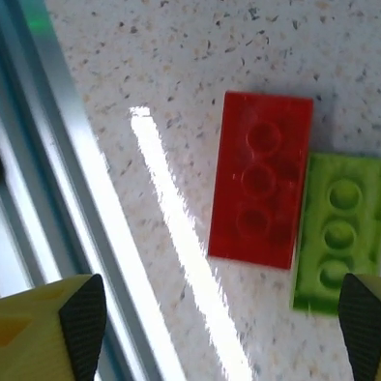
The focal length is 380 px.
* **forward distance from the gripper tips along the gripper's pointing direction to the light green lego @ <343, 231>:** 2.0 inches.
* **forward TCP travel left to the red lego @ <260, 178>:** 2.1 inches.
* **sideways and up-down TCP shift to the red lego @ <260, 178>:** 0.6 inches to the right / 0.1 inches up.
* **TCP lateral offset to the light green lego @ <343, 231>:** 1.9 inches to the right.
